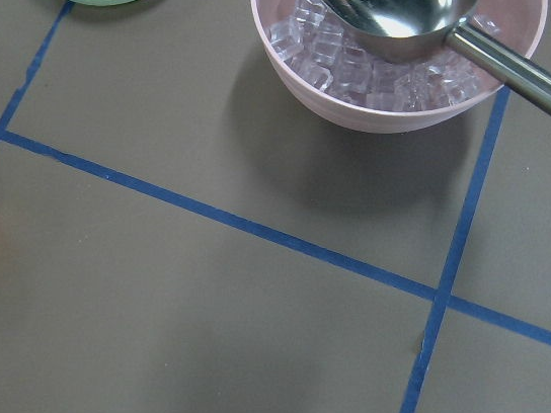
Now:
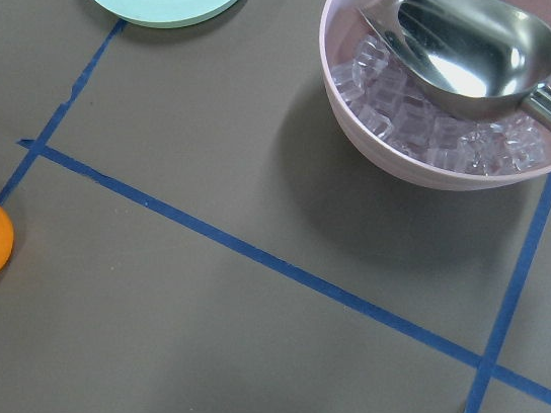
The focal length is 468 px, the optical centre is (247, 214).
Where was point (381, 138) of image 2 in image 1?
[321, 89]
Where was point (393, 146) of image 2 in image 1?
[333, 95]
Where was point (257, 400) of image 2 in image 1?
[228, 350]
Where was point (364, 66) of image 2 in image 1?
[302, 22]
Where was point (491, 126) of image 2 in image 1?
[429, 68]
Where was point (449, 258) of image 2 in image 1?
[400, 200]
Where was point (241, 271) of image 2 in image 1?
[204, 232]
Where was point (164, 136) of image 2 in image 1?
[119, 110]
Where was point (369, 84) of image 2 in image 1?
[309, 39]
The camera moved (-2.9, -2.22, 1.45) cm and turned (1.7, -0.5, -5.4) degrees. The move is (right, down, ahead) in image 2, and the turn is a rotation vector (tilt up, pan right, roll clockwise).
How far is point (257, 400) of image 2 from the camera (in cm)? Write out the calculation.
Same point in image 1: (228, 350)
Lens distortion: small
Corrected for the turn = (228, 350) rotated by (-1.7, 0.5, 5.4) degrees = (218, 363)
Shift in x = 218 − 257 = -39 px
Pixels from centre = 218 − 247 = -29 px
Depth = (focal length × move right − pixels from centre × move ahead) / shift = (468 × (-2.9) − (-29) × 1.45) / (-39) = (-1357.2 − (-42.05)) / (-39) = -1315.15 / (-39) = 33.7 cm
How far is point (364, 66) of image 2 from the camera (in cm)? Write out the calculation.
Same point in image 1: (302, 22)
Lens distortion: small
Corrected for the turn = (302, 22) rotated by (-1.7, 0.5, 5.4) degrees = (322, 44)
Shift in x = 322 − 364 = -42 px
Pixels from centre = 322 − 247 = 75 px
Depth = (focal length × move right − pixels from centre × move ahead) / shift = (468 × (-2.9) − 75 × 1.45) / (-42) = (-1357.2 − 108.75) / (-42) = -1465.95 / (-42) = 34.9 cm
